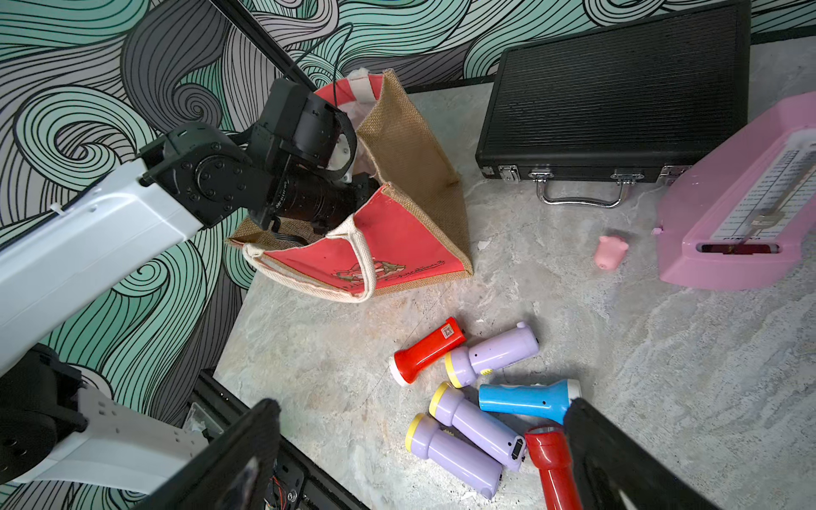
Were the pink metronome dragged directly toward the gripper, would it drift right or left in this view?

left

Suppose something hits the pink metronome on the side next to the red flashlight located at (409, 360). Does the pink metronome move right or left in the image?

right

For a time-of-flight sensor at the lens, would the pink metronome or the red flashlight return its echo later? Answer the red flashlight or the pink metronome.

the red flashlight

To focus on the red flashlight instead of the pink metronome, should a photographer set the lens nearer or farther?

farther

